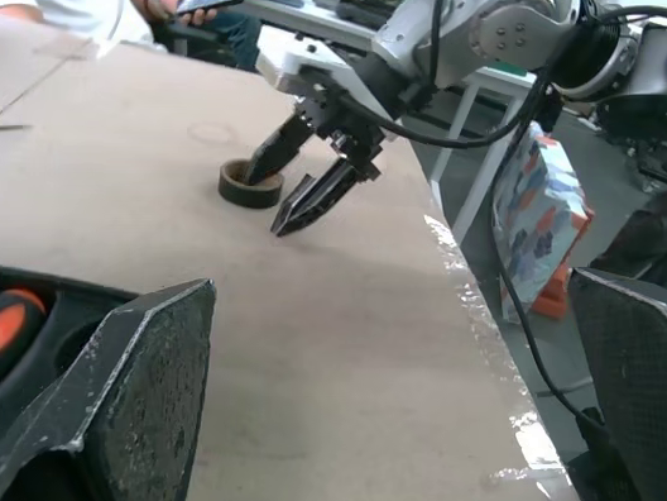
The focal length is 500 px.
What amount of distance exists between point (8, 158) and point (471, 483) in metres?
0.367

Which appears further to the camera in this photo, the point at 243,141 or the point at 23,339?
the point at 243,141

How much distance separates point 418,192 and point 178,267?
0.260 m

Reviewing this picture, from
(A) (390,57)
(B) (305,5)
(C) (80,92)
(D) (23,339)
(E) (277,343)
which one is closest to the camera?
(D) (23,339)

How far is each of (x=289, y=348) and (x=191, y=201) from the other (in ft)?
0.512

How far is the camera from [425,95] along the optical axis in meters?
0.347

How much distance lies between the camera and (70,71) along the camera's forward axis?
514mm

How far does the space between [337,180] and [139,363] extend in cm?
29.1

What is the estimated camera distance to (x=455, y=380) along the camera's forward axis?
288mm

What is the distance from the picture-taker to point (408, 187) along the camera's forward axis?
488 mm

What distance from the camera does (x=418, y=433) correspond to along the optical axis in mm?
249

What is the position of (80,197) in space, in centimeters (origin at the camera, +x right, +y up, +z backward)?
(-17.2, 3.6, -34.2)

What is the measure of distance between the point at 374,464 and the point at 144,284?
6.46 inches

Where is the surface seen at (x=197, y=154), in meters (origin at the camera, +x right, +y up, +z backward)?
(-0.117, 0.082, -0.435)

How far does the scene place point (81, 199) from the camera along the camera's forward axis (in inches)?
13.41

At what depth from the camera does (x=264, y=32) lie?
312mm

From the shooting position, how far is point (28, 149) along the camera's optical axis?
1.230 feet

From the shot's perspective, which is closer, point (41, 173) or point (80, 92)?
point (41, 173)

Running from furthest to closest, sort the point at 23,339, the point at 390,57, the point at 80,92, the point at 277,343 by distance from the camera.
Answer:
the point at 80,92
the point at 390,57
the point at 277,343
the point at 23,339

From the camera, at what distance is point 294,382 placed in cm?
25.6

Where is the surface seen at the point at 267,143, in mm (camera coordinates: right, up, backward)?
(-49, 79, -375)

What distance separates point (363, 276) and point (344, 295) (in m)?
0.029
